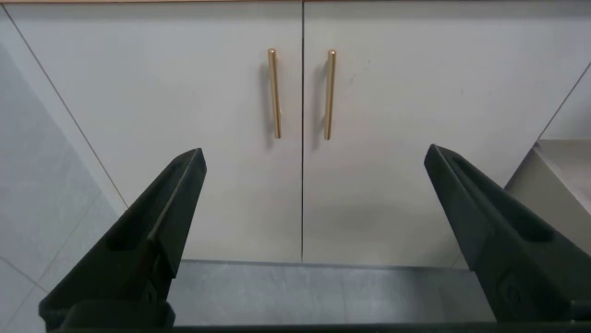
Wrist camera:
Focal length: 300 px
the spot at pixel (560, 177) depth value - 0.500 metres
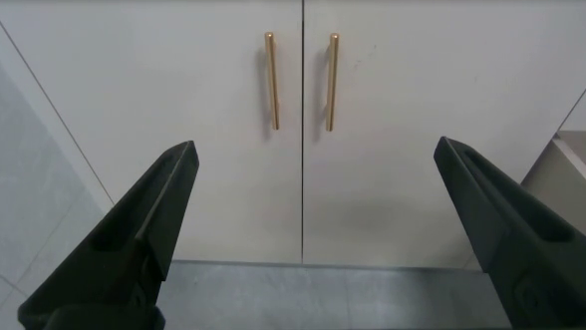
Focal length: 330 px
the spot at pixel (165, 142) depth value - 0.520 metres
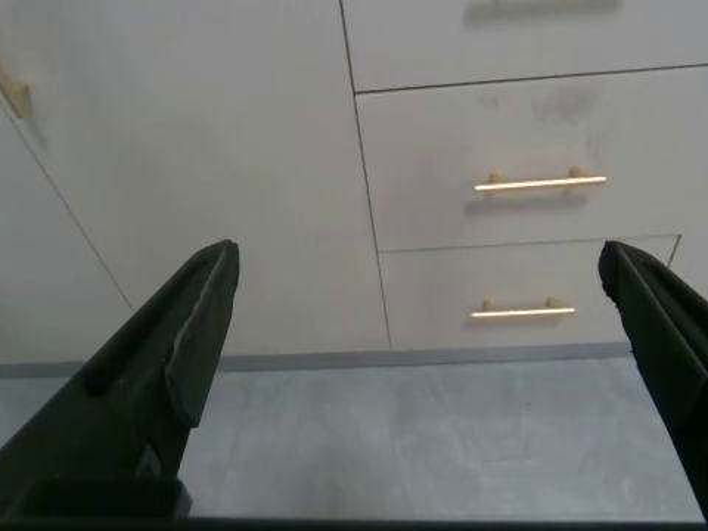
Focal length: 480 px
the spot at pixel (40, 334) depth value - 0.753 metres
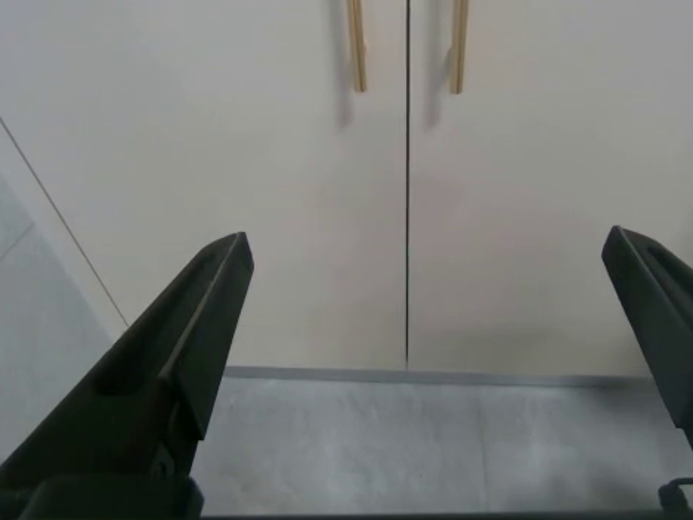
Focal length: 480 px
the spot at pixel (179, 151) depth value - 0.470 metres
